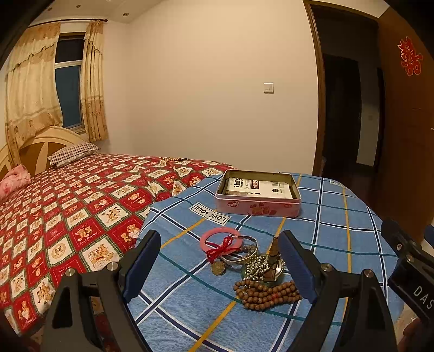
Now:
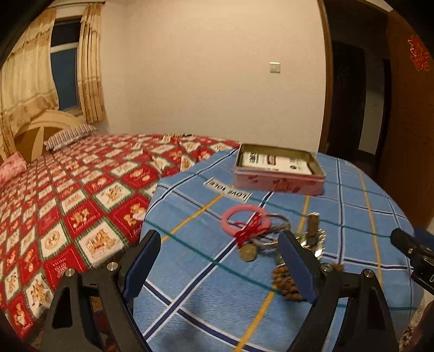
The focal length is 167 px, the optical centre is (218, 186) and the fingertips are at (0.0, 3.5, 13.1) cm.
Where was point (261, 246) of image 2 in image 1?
[229, 263]
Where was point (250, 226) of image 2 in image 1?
[220, 246]
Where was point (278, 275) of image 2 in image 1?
[239, 287]
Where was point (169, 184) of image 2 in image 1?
[160, 208]
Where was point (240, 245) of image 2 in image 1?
[211, 261]
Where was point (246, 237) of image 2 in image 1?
[216, 255]
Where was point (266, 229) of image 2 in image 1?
[236, 249]
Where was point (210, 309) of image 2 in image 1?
[180, 310]
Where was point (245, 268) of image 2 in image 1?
[214, 280]
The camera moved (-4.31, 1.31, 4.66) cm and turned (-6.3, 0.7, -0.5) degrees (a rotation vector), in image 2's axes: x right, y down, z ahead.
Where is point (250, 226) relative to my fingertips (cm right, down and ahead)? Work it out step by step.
In image 1: (220, 246)
Lens distortion: small
Corrected for the turn = (220, 246) rotated by (6.3, -0.7, 0.5) degrees = (217, 226)
Parallax in x = 217 - 250 = -33 px
Pixels from centre = 217 - 218 = -1 px
Depth = (focal length * move right - pixels from centre * move ahead) / parallax = (167 * (-4.31) - (-1) * 4.66) / (-33) = (-719.77 - (-4.66)) / (-33) = -715.11 / (-33) = 21.7 cm
Right of the camera = (x - centre x) * depth / focal length = (250 - 218) * 21.7 / 167 = 4.2 cm
Down from the camera = (y - centre y) * depth / focal length = (226 - 186) * 21.7 / 167 = 5.2 cm
Offset = (right, down, depth) - fingertips = (4.2, 5.2, 21.7) - (0.0, 3.5, 13.1) = (4.2, 1.7, 8.6) cm
Between the fingers? no
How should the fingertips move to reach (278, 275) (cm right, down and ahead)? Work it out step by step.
In image 1: (239, 287)
Lens distortion: too large to triangulate
Depth by eye ≈ 16.1 cm
Right of the camera ≈ 6.8 cm
Down from the camera ≈ 10.1 cm
Offset = (right, down, depth) - fingertips = (6.8, 10.1, 16.1) - (0.0, 3.5, 13.1) = (6.8, 6.6, 3.0) cm
Between the fingers? no
